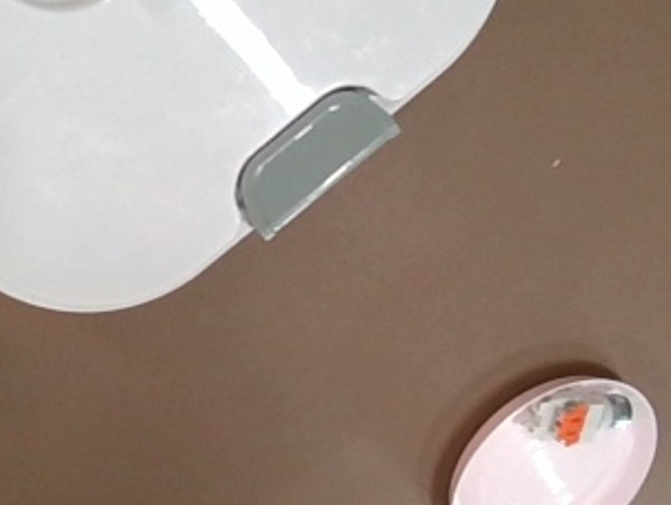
Operator: Camera distance of the spot at (x=623, y=119)? Tell me briefly.
Robot: 57.0 centimeters, roughly.
Operator: How far does the camera sit from the spot at (x=634, y=216)? Answer in a sentence.
Robot: It's about 61.0 centimeters away.
Operator: From where the camera stands, is the spot at (x=165, y=236) or the spot at (x=36, y=339) closer? Tell me briefly.
Robot: The spot at (x=165, y=236), I think.
Operator: Say the depth of the spot at (x=329, y=243). Tell me briefly.
Robot: Maybe 52.2 centimeters.
Operator: In this picture, how far from the camera is the spot at (x=501, y=308)? Tell me briefly.
Robot: Around 59.8 centimeters.
